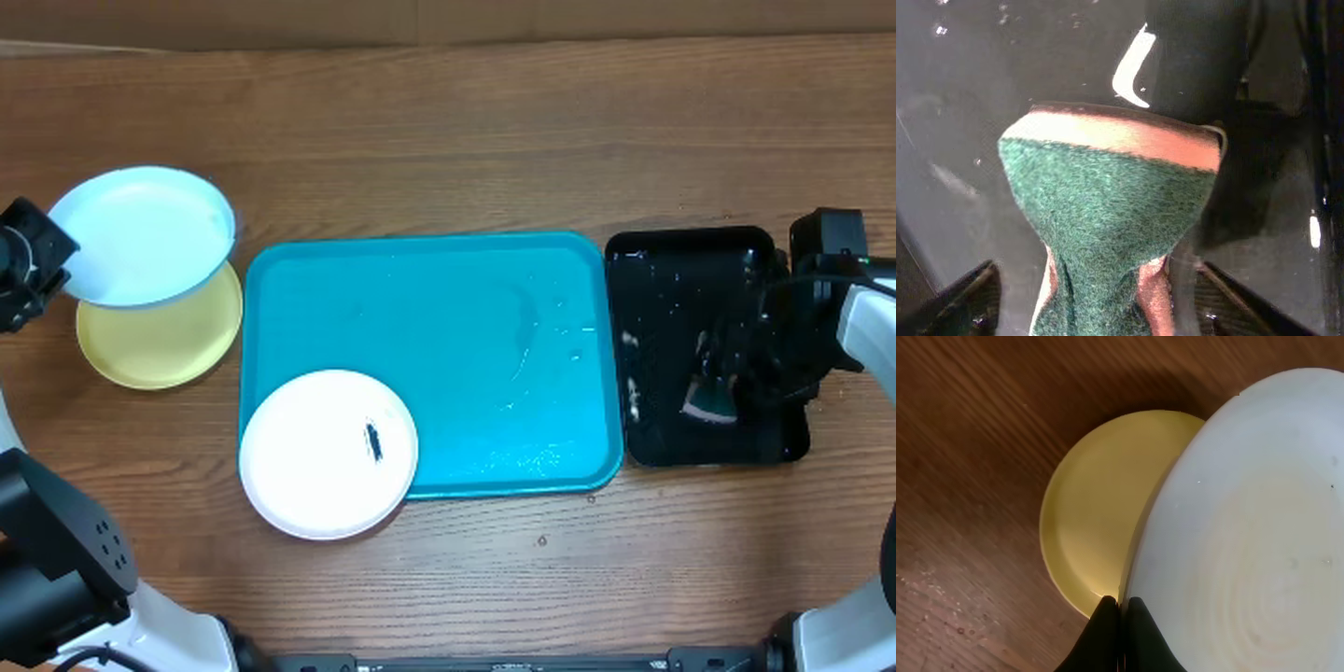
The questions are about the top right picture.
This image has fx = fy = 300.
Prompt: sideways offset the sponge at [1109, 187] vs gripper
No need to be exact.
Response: right 3 millimetres

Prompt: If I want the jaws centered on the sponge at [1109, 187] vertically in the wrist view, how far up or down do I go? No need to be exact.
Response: up 35 millimetres

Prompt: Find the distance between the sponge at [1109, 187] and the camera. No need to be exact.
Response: 76 millimetres

